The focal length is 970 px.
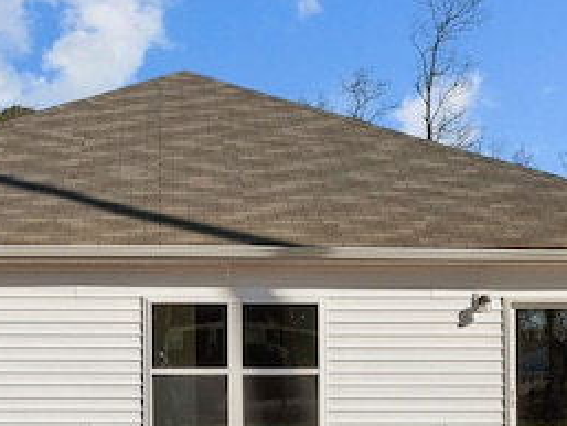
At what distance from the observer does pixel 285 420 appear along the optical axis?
10.3m

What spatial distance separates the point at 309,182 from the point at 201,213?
1767 millimetres

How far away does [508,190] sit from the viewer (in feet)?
40.0

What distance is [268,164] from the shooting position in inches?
499

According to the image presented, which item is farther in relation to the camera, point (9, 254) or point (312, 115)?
point (312, 115)

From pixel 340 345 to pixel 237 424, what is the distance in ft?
4.57

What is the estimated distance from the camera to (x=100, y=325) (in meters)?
10.2

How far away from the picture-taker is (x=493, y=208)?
11554 millimetres

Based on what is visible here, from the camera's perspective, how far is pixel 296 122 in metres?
14.3

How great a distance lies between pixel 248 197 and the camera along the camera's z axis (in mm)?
11494

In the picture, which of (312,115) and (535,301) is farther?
(312,115)

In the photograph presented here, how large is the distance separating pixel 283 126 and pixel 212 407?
16.8 ft

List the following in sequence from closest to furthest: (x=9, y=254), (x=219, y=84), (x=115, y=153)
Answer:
(x=9, y=254), (x=115, y=153), (x=219, y=84)

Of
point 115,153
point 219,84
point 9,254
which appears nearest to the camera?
point 9,254

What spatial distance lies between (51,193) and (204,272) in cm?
229

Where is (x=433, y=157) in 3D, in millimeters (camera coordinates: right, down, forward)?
(1970, -725, 13225)

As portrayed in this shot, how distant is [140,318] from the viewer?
1022cm

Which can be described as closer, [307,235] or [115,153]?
[307,235]

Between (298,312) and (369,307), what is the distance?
76 centimetres

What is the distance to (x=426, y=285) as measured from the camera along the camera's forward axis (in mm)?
10591

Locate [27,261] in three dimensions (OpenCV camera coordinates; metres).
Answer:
(-2.69, 0.51, 10.01)

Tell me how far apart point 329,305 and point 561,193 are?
361cm

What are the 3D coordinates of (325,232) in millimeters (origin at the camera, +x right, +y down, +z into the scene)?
(441, 217, 10586)
